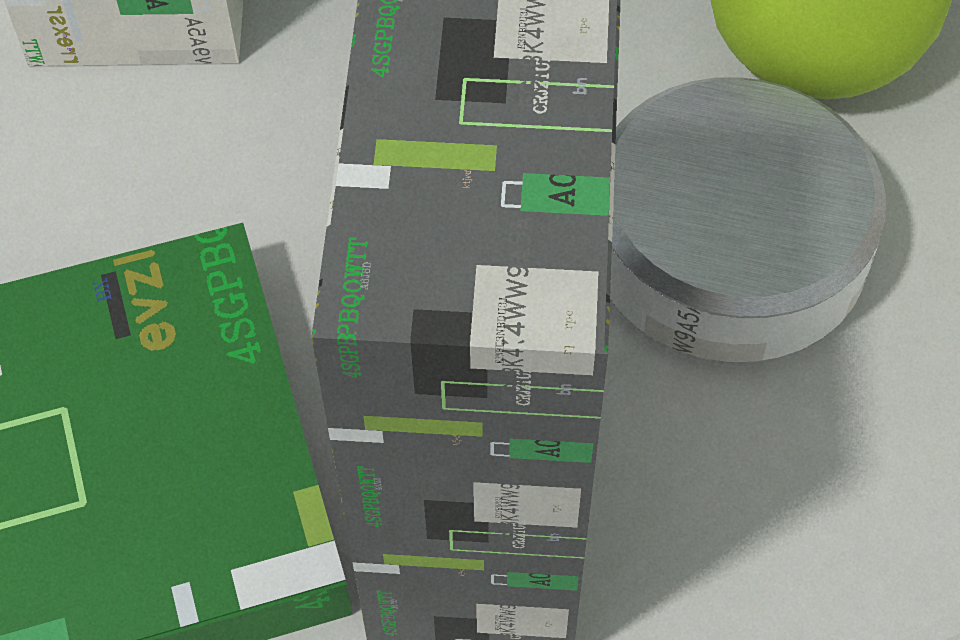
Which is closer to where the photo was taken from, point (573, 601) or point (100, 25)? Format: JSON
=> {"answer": "point (573, 601)"}
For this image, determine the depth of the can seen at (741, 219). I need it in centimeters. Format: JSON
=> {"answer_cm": 49.3}
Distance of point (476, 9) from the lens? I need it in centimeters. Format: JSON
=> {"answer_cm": 35.9}
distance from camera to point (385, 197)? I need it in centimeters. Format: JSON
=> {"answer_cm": 33.5}
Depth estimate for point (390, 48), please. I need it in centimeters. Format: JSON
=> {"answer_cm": 35.4}
